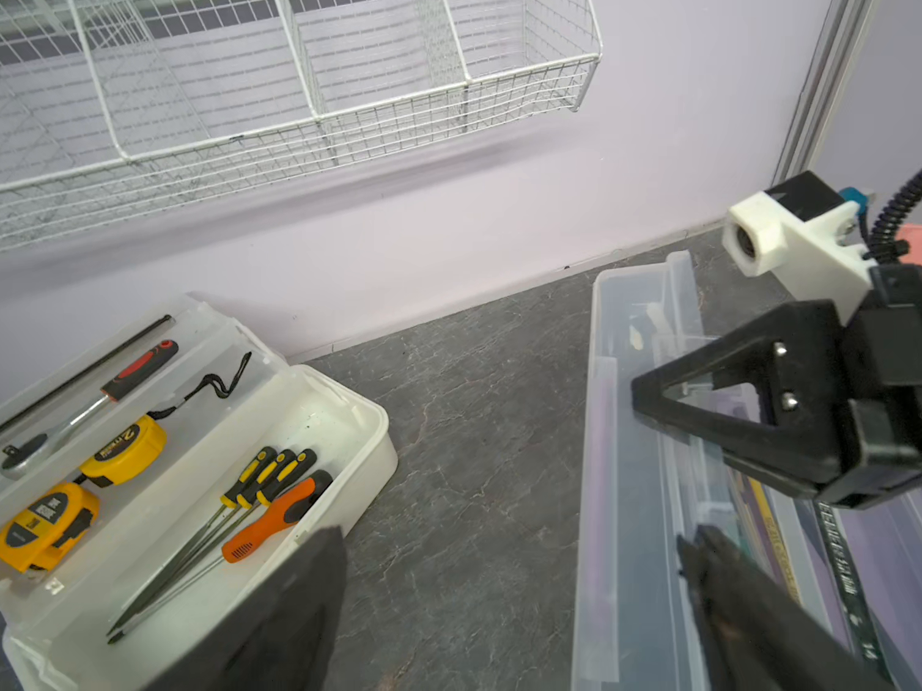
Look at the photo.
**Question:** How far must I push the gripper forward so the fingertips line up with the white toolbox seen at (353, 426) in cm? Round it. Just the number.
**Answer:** 29

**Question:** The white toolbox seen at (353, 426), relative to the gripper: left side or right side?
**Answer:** left

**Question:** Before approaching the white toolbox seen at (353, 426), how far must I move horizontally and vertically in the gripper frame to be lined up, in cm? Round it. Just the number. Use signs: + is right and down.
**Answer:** [-17, 22]

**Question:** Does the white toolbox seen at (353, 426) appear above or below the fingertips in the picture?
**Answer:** above

